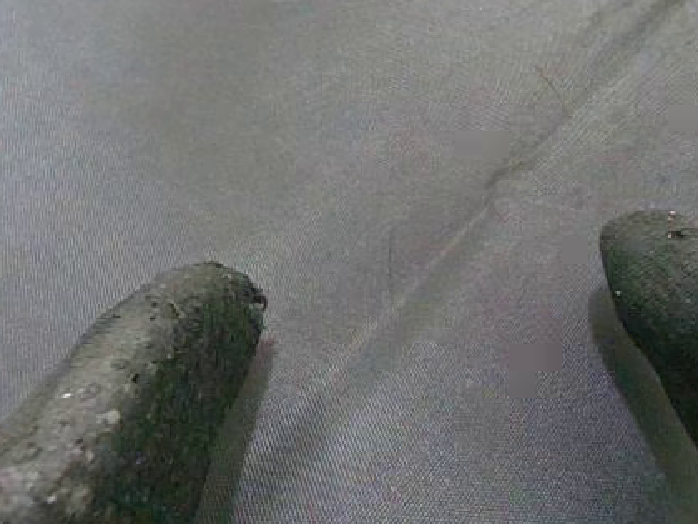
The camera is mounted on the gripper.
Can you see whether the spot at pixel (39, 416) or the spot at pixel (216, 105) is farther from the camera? The spot at pixel (216, 105).
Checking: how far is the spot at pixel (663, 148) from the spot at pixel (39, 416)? 14.2 cm.
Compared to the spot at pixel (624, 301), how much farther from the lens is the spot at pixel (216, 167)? 5.8 cm.
